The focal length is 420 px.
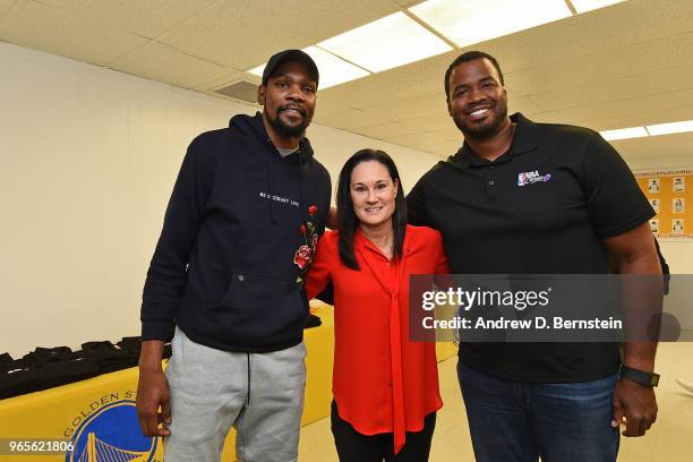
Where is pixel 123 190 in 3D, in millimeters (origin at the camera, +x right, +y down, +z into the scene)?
(-1817, -328, 3434)

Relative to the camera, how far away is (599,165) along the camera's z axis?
1189 millimetres

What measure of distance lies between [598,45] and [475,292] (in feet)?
7.90

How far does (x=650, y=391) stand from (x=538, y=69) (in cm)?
280

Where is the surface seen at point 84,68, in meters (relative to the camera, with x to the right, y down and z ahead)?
(-1.98, -1.23, 3.18)

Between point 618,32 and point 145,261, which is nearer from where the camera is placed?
point 618,32

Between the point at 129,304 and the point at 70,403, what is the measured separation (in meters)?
1.48

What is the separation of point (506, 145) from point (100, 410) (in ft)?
7.56

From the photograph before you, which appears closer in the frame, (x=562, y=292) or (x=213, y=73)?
(x=562, y=292)

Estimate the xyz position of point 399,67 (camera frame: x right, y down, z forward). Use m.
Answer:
(0.41, -1.26, 3.24)

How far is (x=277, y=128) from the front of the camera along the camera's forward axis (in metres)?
1.38

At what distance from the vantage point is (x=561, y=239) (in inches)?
48.5

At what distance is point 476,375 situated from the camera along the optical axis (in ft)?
4.46

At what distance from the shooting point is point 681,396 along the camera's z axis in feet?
12.3

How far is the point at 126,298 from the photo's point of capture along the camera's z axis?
136 inches

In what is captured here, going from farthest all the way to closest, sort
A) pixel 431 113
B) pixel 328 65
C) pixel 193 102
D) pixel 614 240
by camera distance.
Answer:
pixel 431 113 > pixel 193 102 > pixel 328 65 > pixel 614 240

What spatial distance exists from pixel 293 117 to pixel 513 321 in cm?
95

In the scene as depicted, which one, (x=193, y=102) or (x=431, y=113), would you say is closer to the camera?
(x=193, y=102)

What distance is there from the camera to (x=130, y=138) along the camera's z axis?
11.4ft

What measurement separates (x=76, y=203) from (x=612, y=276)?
11.2ft

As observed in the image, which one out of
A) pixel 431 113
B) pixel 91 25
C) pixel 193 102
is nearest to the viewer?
pixel 91 25

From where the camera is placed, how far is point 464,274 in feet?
4.54

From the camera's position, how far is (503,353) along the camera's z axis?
1286 millimetres
